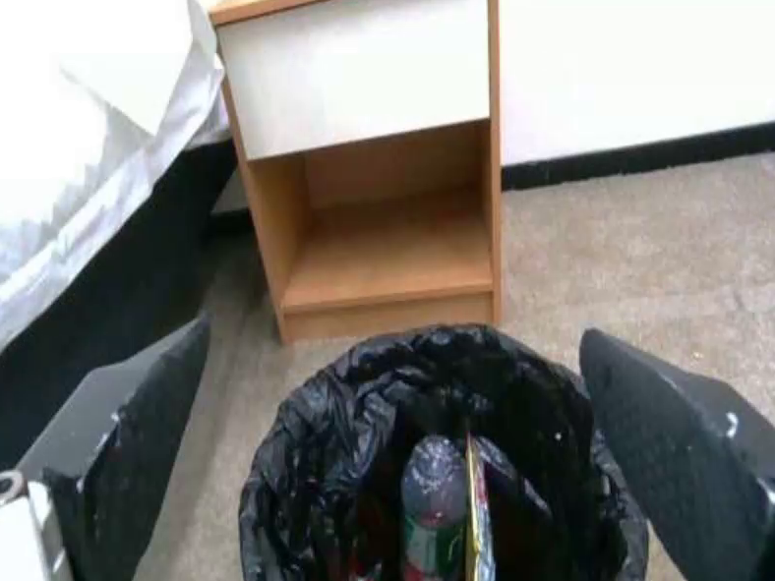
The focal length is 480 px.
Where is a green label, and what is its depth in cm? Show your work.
Pixel: (432, 549)
Opposite edges: (405, 543), (461, 550)
Apparent size = sqrt((461 - 405)^2 + (550 - 543)^2) = 56 px
Physical size: about 4.9 cm
Depth = focal length * physical size / apparent size = 480 * 4.9 / 56 = 42.0 cm
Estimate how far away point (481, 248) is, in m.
0.862
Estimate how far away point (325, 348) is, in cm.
88.5
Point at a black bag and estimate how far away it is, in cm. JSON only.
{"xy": [320, 499], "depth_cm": 40.6}
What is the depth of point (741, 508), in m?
0.087
